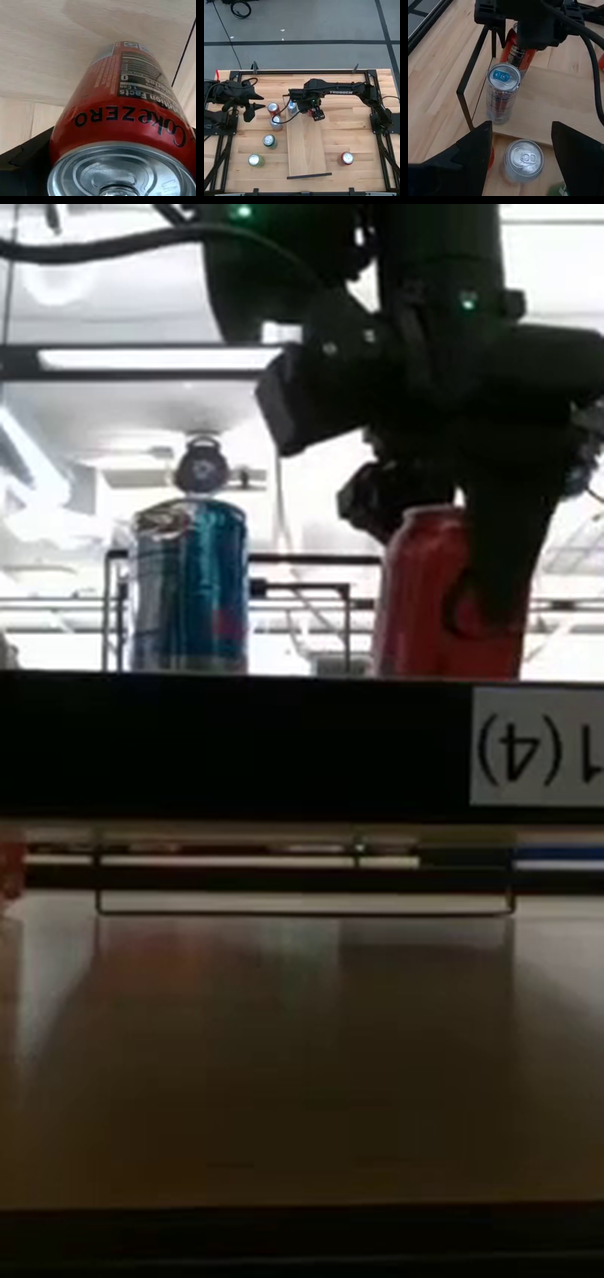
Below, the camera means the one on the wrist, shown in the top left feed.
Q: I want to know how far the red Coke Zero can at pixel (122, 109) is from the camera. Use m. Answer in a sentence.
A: In this image, the depth of the red Coke Zero can at pixel (122, 109) is roughly 0.067 m.
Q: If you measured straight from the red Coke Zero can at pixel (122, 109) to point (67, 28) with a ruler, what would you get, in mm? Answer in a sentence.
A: The 3D distance between the red Coke Zero can at pixel (122, 109) and point (67, 28) comes to 122 mm.
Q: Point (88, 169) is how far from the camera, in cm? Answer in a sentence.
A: In this image, the depth of point (88, 169) is roughly 7.1 cm.
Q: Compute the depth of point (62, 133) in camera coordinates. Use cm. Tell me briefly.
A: Along the camera's viewing axis, point (62, 133) is 7.3 cm out.
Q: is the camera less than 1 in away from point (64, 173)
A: nope
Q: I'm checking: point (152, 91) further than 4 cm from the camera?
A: yep
